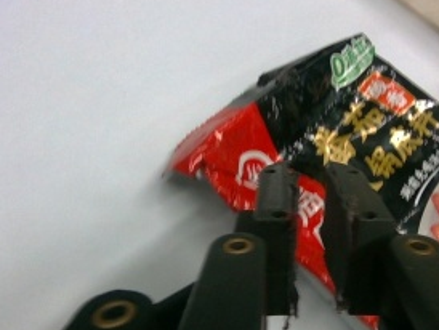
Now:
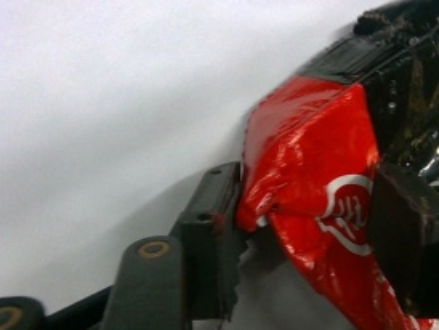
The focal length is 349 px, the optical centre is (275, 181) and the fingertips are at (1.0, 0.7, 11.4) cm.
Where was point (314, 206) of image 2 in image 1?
[231, 168]
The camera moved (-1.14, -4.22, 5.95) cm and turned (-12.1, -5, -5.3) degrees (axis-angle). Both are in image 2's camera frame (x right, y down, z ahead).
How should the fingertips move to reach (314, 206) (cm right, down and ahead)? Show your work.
Same point in image 1: (231, 168)
Lens distortion: small
Without the rotation = (231, 168) rotated by (12.1, 5, 5.3) degrees = (266, 90)
Parallax in y = 90 - 206 = -116 px
Pixels from centre = 90 - 181 = -91 px
Depth = (focal length * move down - pixels from centre * move ahead) / parallax = (349 * (-4.22) - (-91) * 5.95) / (-116) = (-1472.78 - (-541.45)) / (-116) = -931.33 / (-116) = 8.0 cm
Right of the camera = (x - centre x) * depth / focal length = (314 - 275) * 8.0 / 349 = 0.9 cm
Down from the camera = (y - centre y) * depth / focal length = (206 - 181) * 8.0 / 349 = 0.6 cm
From the fingertips = (right, down, depth) - fingertips = (0.9, 0.6, 8.0) - (1.0, 0.7, 11.4) = (-0.1, -0.1, -3.4) cm
Is that point where the fingertips would close? maybe
